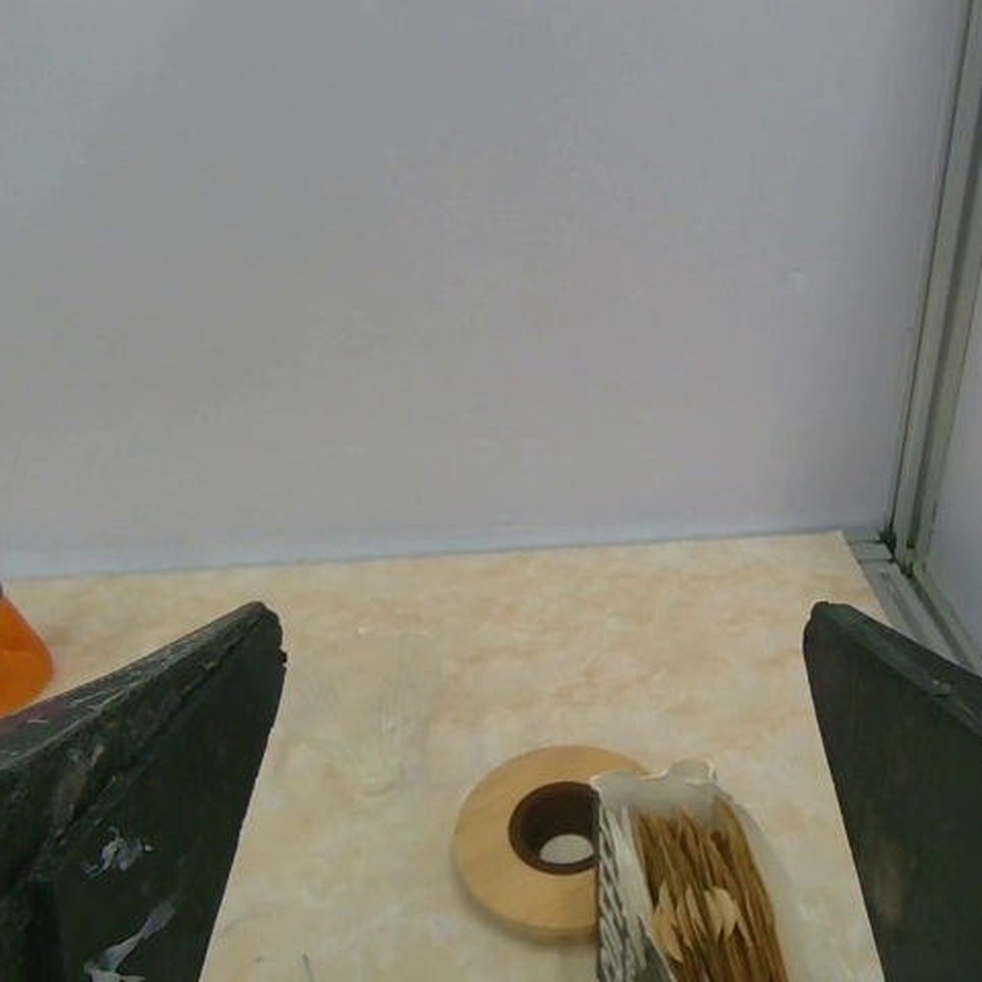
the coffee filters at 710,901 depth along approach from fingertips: 1.9 cm
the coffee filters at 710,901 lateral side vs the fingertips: right
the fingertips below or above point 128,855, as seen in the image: above
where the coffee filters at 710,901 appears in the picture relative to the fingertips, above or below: below
